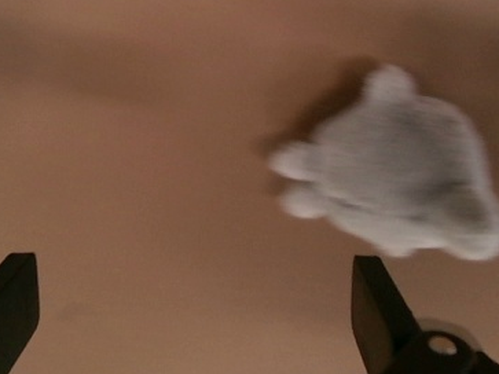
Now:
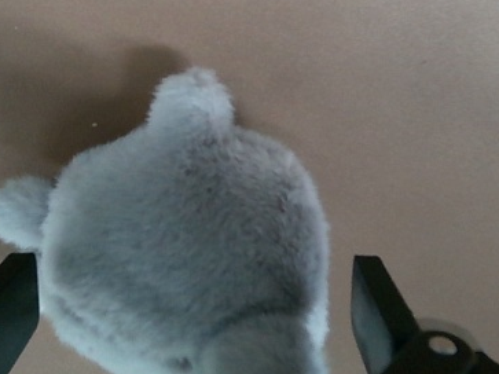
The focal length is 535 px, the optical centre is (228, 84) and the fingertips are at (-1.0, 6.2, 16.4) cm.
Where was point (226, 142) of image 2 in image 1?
[412, 103]
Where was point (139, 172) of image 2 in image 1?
[365, 126]
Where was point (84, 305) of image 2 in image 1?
[353, 198]
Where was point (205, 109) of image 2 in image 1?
[397, 87]
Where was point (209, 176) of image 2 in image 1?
[406, 122]
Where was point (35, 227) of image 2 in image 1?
[307, 167]
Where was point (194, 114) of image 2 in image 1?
[391, 90]
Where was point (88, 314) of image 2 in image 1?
[357, 201]
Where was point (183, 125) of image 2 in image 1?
[385, 97]
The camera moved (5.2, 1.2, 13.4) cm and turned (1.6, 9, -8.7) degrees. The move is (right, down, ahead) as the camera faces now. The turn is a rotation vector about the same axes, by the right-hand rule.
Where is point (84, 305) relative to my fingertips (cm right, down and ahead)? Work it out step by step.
In image 1: (353, 198)
Lens distortion: small
With the camera's turn undone = (353, 198) rotated by (-1.6, -9, 8.7) degrees = (248, 222)
Disparity in x = 248 - 84 = 164 px
Pixels from centre = 248 - 228 = 20 px
Depth = (focal length * move right - pixels from centre * move ahead) / disparity = (535 * 5.2 - 20 * 13.4) / 164 = (2782 - 268) / 164 = 2514 / 164 = 15.3 cm
Right of the camera = (x - centre x) * depth / focal length = (84 - 228) * 15.3 / 535 = -4.1 cm
Down from the camera = (y - centre y) * depth / focal length = (305 - 84) * 15.3 / 535 = 6.3 cm
Offset = (right, down, depth) - fingertips = (-4.1, 6.3, 15.3) - (-1.0, 6.2, 16.4) = (-3.1, 0.1, -1.1) cm
Between the fingers? maybe
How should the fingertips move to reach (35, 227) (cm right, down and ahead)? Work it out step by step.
In image 1: (307, 167)
Lens distortion: small
With the camera's turn undone = (307, 167) rotated by (-1.6, -9, 8.7) degrees = (208, 186)
Disparity in x = 208 - 35 = 173 px
Pixels from centre = 208 - 228 = -20 px
Depth = (focal length * move right - pixels from centre * move ahead) / disparity = (535 * 5.2 - (-20) * 13.4) / 173 = (2782 - (-268)) / 173 = 3050 / 173 = 17.6 cm
Right of the camera = (x - centre x) * depth / focal length = (35 - 228) * 17.6 / 535 = -6.3 cm
Down from the camera = (y - centre y) * depth / focal length = (227 - 84) * 17.6 / 535 = 4.7 cm
Offset = (right, down, depth) - fingertips = (-6.3, 4.7, 17.6) - (-1.0, 6.2, 16.4) = (-5.3, -1.5, 1.2) cm
Between the fingers? no
